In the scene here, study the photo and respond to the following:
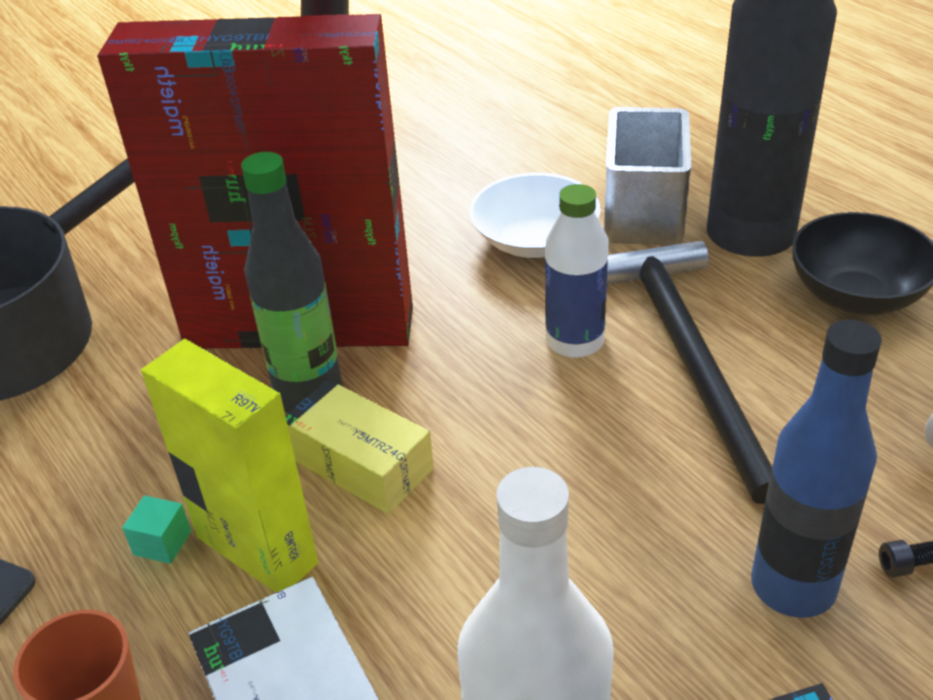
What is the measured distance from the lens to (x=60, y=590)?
2.640ft

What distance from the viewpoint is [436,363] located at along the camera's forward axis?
38.18 inches

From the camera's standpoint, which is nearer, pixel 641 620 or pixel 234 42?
pixel 641 620

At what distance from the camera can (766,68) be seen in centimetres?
93.3

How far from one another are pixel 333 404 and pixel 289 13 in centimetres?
84.6

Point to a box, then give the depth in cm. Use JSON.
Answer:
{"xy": [238, 111], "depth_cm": 83.5}

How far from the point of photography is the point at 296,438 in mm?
864

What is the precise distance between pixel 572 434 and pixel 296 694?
0.318 meters

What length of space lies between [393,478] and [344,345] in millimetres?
200

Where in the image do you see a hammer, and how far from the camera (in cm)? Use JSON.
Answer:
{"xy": [696, 352], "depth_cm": 92.6}

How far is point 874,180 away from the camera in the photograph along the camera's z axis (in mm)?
1148

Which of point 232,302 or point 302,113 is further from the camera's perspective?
point 232,302

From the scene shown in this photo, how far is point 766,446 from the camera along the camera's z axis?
875 millimetres

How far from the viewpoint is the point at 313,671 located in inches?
27.83

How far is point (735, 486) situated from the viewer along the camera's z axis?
84.6cm

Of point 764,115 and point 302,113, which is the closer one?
point 302,113

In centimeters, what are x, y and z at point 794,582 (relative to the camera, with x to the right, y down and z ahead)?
(22.0, 15.6, 73.2)

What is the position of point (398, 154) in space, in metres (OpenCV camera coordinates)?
(-0.076, -0.221, 1.235)

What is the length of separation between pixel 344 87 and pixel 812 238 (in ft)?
1.561
